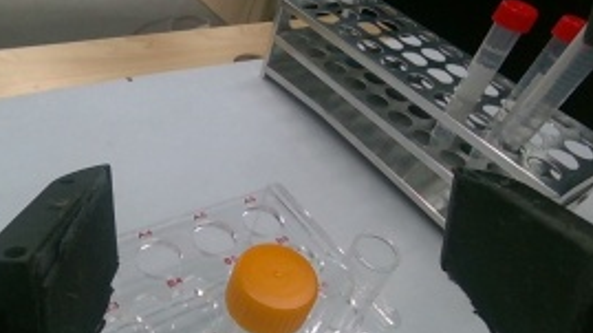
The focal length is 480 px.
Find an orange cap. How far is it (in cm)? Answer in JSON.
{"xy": [272, 289], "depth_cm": 10.9}
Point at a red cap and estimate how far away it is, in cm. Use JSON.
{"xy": [514, 14], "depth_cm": 26.9}
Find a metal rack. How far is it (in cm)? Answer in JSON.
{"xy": [373, 71], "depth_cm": 32.7}
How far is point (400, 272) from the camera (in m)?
0.289
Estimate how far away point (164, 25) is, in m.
2.066
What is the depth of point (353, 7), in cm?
39.4
